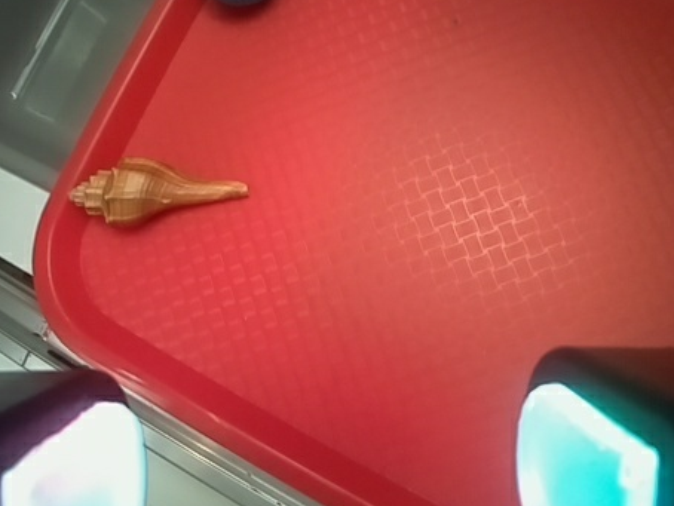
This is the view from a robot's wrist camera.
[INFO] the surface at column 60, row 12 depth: 0.326 m
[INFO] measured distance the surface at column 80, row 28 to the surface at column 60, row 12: 0.024 m
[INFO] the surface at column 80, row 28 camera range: 0.323 m
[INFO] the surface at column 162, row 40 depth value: 0.245 m
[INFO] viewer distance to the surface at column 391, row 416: 0.220 m
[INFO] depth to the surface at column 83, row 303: 0.237 m
